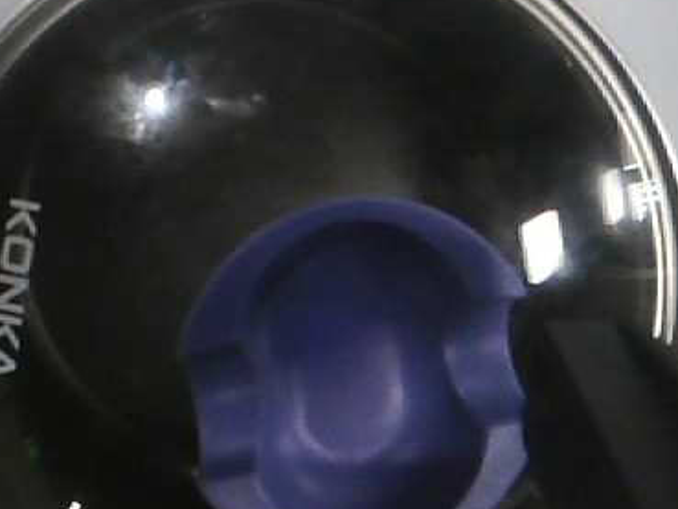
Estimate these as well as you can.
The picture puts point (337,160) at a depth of 270 millimetres.
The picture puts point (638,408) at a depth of 94 millimetres.
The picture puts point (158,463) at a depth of 256 millimetres.
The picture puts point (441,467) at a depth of 154 millimetres.
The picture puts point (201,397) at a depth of 143 millimetres.
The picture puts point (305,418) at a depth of 148 millimetres.
